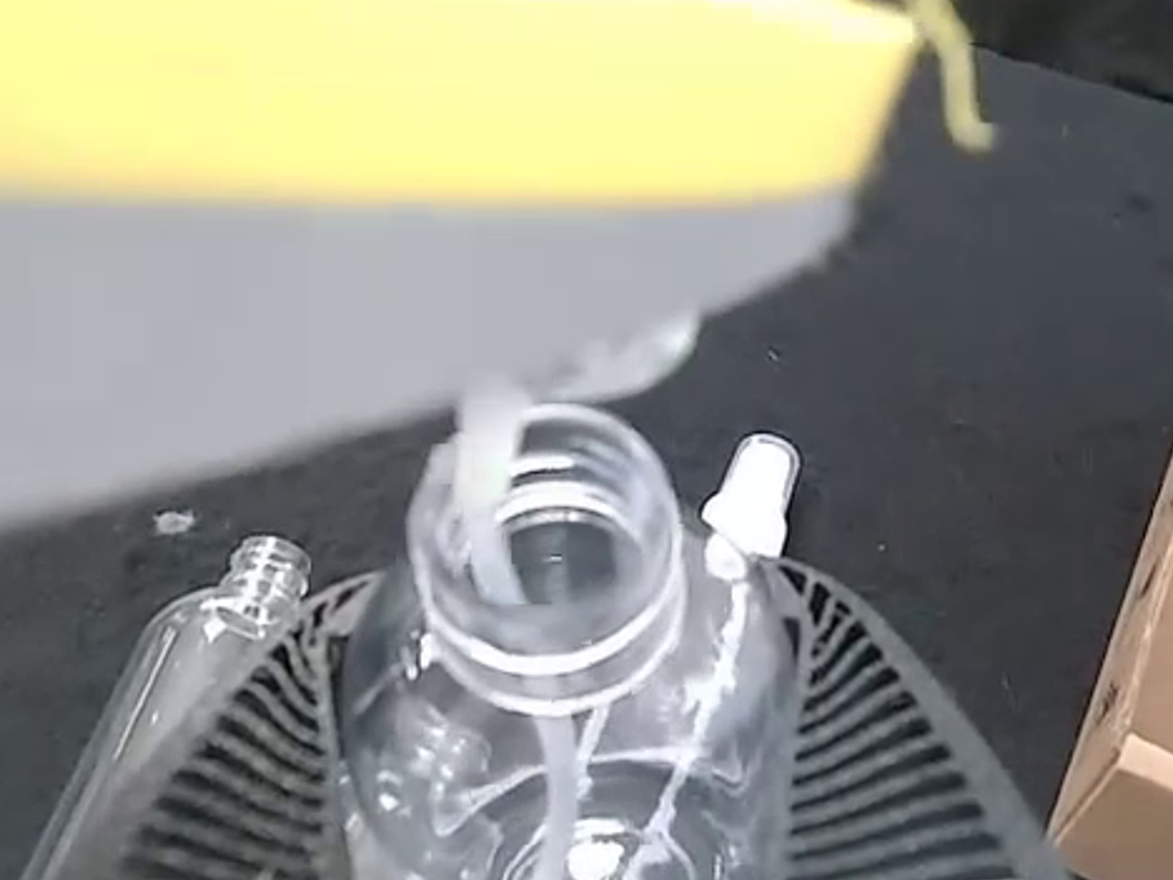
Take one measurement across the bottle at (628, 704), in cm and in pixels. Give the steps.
Real size ≈ 4.2 cm
Endpoints: (342, 704), (795, 704)
Size in the image = 795 - 342 = 453 px
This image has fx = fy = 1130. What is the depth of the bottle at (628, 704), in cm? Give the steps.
Depth = focal length * real size / size in the image = 1130 * 4.2 / 453 = 10.5 cm
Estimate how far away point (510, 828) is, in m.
0.105
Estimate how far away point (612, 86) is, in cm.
8.3
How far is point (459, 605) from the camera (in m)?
0.102
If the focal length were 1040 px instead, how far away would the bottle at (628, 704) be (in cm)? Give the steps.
Depth = focal length * real size / size in the image = 1040 * 4.2 / 453 = 9.6 cm
